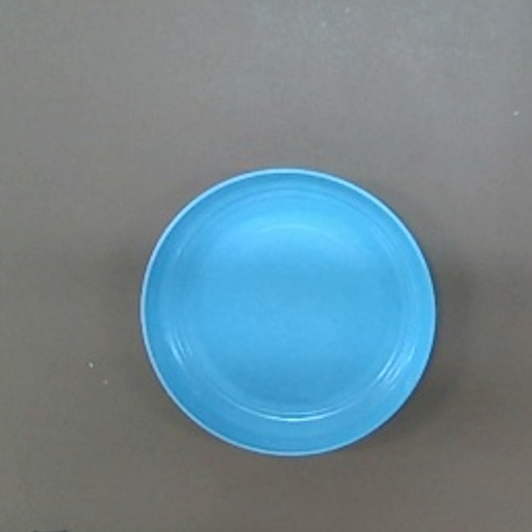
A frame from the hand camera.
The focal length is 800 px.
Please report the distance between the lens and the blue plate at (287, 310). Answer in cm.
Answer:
It's 55.5 centimeters away.
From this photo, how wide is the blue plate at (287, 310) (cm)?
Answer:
About 19.6 centimeters.
